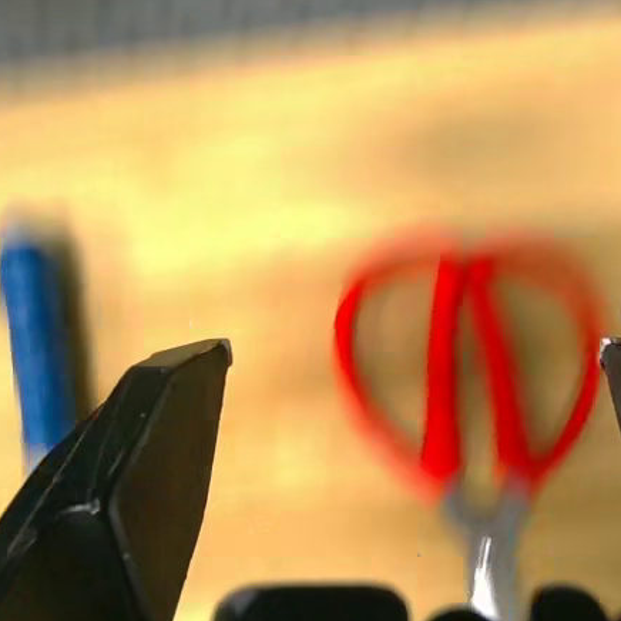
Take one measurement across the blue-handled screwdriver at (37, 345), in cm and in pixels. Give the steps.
Actual size ≈ 1.8 cm
Opposite edges: (12, 349), (67, 341)
Apparent size = √((67 - 12)² + (349 - 341)²) = 56 px
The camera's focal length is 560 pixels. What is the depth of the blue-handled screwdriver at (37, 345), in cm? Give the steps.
Distance = focal length × actual size / apparent size = 560 × 1.8 / 56 = 18.0 cm
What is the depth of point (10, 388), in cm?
19.4
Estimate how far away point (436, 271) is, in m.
0.195
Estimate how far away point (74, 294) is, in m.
0.203
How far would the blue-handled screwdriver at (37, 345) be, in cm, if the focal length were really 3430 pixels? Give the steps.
Distance = focal length × actual size / apparent size = 3430 × 1.8 / 56 = 110.2 cm
